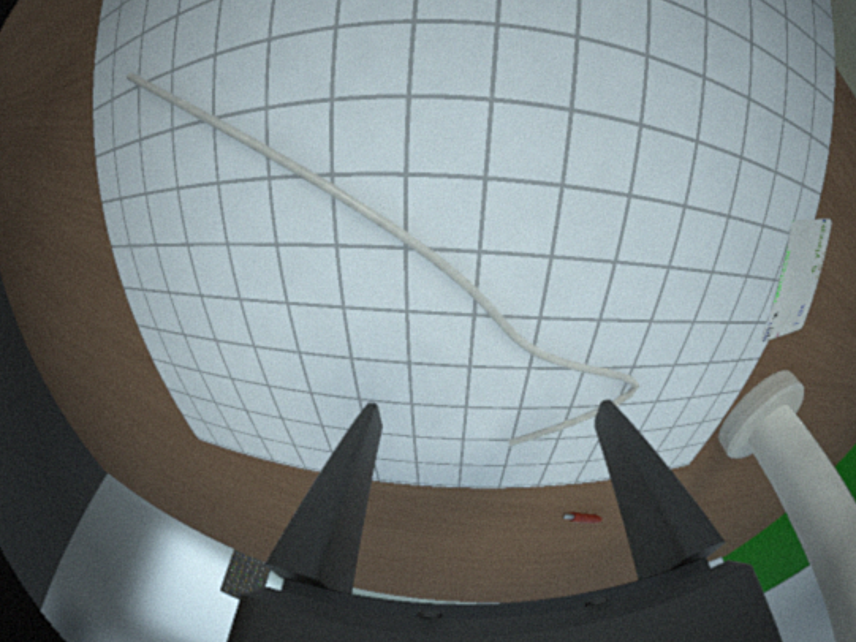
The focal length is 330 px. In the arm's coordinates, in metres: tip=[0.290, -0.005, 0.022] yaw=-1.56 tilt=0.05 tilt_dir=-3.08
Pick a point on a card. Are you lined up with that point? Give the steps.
Card: pixel (798, 277)
Spot straight below the gripper: (485, 348)
Offset right in the image ≈ 0.205 m
Offset up in the image ≈ 0.043 m
Image right, in the arm's axes = (cos(yaw), sin(yaw)) = (cos(-1.56), sin(-1.56)) = (0.011, -1.000)
Image up, in the arm's axes = (-sin(yaw), cos(yaw)) = (1.000, 0.011)
Move = offset right * image right + offset up * image up = 0.205 * (0.011, -1.000) + 0.043 * (1.000, 0.011) = (0.045, -0.205) m
New position = tip + move = (0.290, -0.005) + (0.045, -0.205) = (0.335, -0.210) m
Length of the move = sqrt(0.045^2 + (-0.205)^2) = 0.210 m
Lined up (within 0.02 m)? 0.210 >= 0.02, so no
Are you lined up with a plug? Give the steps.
Plug: pixel (583, 517)
Spot straight below the gripper: (485, 348)
Offset right in the image ≈ 0.101 m
Offset up in the image ≈ -0.202 m
Image right, in the arm's axes = (cos(yaw), sin(yaw)) = (cos(-1.56), sin(-1.56)) = (0.011, -1.000)
Image up, in the arm's axes = (-sin(yaw), cos(yaw)) = (1.000, 0.011)
Move = offset right * image right + offset up * image up = 0.101 * (0.011, -1.000) + (-0.202) * (1.000, 0.011) = (-0.201, -0.103) m
New position = tip + move = (0.290, -0.005) + (-0.201, -0.103) = (0.089, -0.108) m
Length of the move = sqrt((-0.201)^2 + (-0.103)^2) = 0.226 m
Lined up (within 0.02 m)? 0.226 >= 0.02, so no
